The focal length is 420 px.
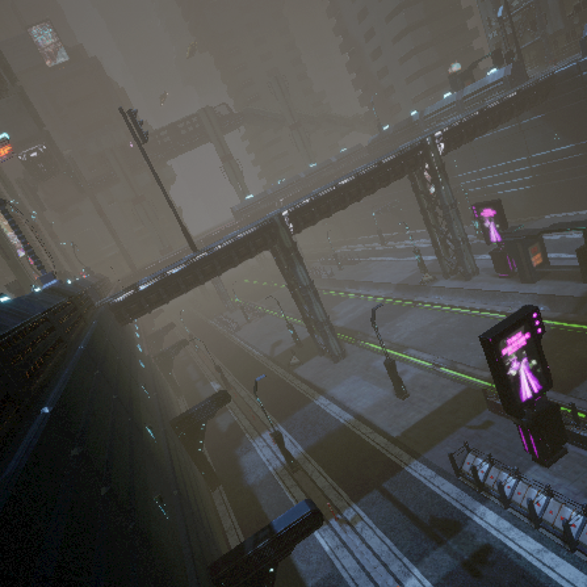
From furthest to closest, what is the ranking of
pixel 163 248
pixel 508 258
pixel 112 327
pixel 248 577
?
1. pixel 163 248
2. pixel 508 258
3. pixel 112 327
4. pixel 248 577

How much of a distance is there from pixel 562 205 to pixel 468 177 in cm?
1066

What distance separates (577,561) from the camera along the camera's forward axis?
12.5m

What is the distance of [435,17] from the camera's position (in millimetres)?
68836

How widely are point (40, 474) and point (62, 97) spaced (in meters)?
88.4

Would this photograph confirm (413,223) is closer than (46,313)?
No

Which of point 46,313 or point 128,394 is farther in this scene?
point 128,394

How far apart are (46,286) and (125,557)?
61.8 feet

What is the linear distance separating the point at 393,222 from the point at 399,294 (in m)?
27.1

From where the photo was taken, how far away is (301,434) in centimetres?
2511

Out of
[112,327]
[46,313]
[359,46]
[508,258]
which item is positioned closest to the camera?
[46,313]

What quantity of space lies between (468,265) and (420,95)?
44382mm

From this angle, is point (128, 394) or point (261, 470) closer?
point (128, 394)

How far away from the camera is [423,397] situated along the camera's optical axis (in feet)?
77.2

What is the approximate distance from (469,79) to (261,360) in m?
37.4

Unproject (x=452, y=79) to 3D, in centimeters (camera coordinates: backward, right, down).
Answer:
(-4901, 1697, -2282)

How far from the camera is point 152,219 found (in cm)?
6912

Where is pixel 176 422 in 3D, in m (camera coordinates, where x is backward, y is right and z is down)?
(-22.27, -6.49, 7.16)

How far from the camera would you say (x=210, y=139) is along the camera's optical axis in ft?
246

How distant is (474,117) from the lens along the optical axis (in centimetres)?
3444

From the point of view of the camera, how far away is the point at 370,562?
15.0 metres

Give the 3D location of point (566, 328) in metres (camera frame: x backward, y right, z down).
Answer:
(-25.88, 16.09, 2.25)

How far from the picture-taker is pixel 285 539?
11.7m
